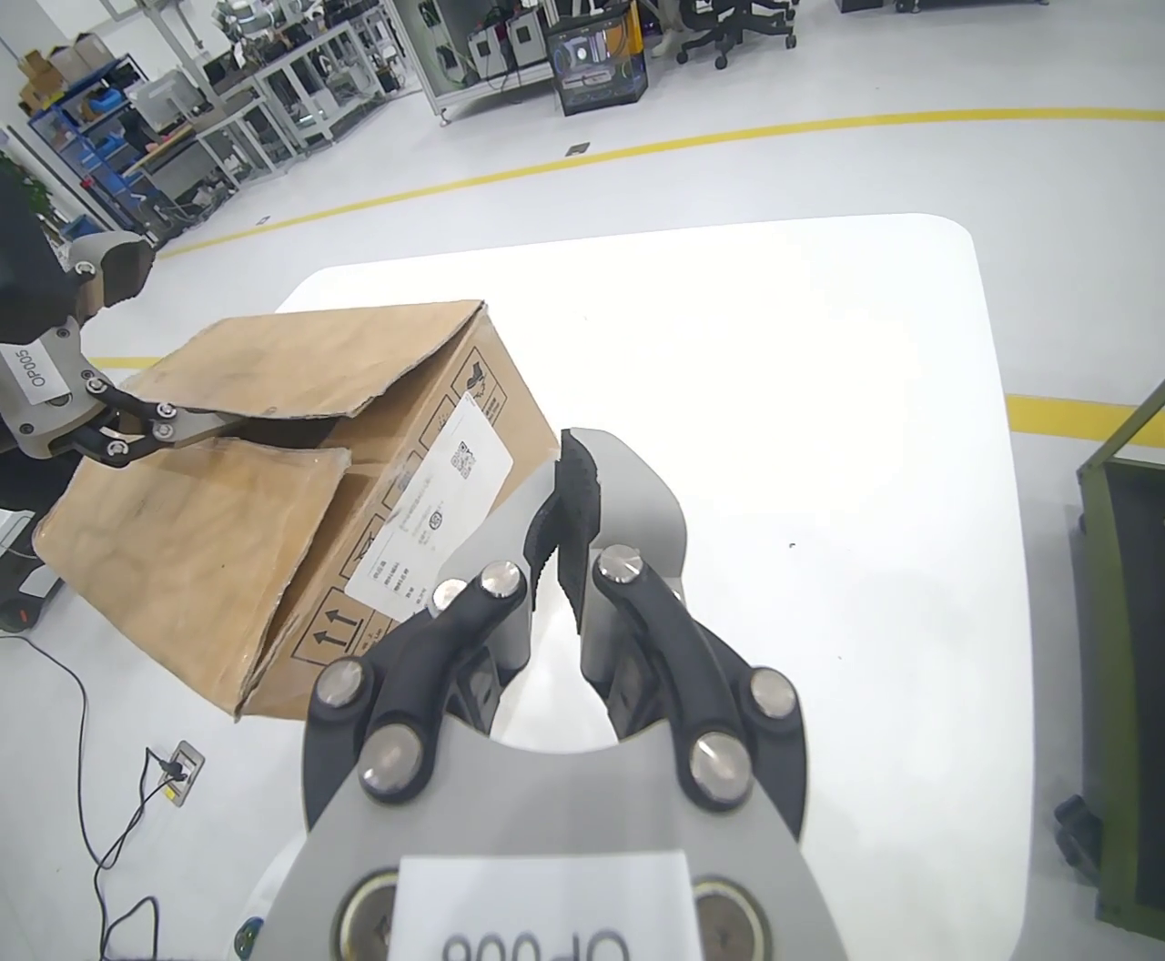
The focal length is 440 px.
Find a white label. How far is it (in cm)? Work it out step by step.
Location: (426, 510)
Endpoints: (379, 611), (492, 425)
Span in the image = √((492 − 379)² + (611 − 425)²) = 218 px
Actual span ≈ 12.9 cm
Depth = focal length × actual span / span in the image = 440 × 12.9 / 218 = 26.0 cm
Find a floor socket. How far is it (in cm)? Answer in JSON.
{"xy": [181, 755], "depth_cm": 103.0}
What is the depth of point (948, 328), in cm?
33.2
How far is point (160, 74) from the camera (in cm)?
398.4
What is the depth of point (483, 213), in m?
2.142
